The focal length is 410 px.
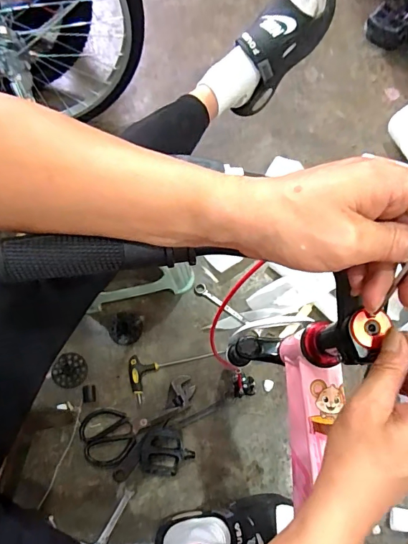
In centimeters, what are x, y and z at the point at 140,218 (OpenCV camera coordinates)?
(-3.9, -2.8, 26.4)

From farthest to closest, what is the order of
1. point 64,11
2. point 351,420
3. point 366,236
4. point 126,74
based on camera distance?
1. point 126,74
2. point 64,11
3. point 351,420
4. point 366,236

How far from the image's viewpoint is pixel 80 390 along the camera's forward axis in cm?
85.2

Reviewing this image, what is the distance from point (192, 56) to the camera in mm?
1237

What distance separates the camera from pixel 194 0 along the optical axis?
4.525ft

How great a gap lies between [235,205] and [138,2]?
79.7 centimetres

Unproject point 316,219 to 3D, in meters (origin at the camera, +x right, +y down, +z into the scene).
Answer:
(0.064, -0.025, 0.231)

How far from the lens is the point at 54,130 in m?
0.271

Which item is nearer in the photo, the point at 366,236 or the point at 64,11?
the point at 366,236

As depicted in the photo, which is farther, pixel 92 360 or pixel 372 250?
pixel 92 360

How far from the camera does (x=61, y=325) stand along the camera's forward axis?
64.6cm

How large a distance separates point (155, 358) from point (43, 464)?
314 mm

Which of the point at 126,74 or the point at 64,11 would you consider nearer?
the point at 64,11

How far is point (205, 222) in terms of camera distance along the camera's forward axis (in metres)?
0.258

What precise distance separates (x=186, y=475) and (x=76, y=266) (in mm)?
642

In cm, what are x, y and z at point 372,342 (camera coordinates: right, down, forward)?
(12.8, 5.9, 29.8)

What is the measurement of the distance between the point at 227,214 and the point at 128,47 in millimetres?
859

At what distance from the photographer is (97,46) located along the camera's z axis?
1284 millimetres

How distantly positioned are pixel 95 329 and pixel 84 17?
620 millimetres

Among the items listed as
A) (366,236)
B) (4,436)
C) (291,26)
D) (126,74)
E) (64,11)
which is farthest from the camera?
(126,74)

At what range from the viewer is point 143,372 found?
85.6 centimetres

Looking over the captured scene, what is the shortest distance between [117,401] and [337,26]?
1.210 metres

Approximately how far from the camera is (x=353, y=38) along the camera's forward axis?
49.65 inches
